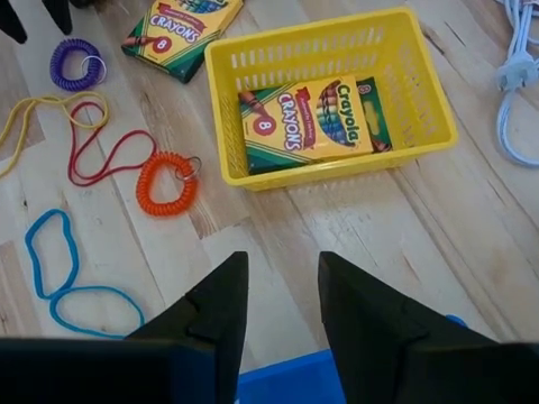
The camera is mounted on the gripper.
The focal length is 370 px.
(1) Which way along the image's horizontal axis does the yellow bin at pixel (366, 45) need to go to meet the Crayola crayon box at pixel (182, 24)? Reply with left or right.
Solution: left
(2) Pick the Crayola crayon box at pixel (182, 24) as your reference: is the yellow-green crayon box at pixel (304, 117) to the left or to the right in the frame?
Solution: right
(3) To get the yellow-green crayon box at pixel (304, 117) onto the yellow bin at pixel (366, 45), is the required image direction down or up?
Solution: up
